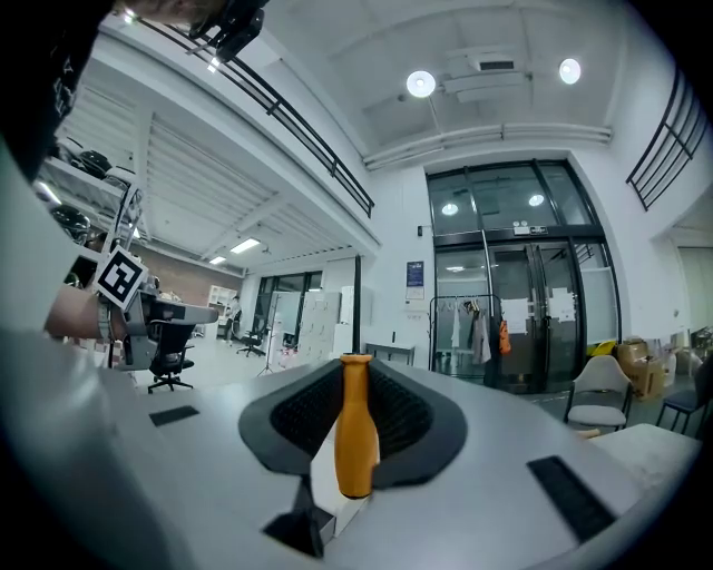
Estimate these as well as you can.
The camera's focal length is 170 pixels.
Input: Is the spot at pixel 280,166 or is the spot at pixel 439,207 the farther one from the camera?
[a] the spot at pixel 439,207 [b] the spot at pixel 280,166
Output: a
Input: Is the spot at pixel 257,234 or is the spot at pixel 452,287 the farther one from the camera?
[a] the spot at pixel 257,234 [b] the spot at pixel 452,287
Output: a
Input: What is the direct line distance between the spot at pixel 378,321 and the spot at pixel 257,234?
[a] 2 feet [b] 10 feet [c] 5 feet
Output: b
